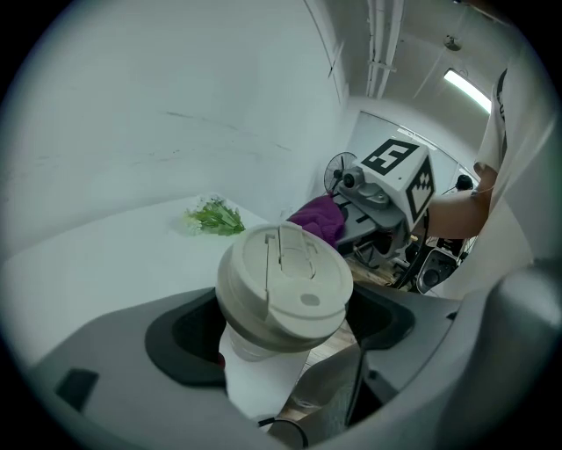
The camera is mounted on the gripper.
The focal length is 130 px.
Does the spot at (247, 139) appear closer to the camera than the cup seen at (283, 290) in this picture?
no

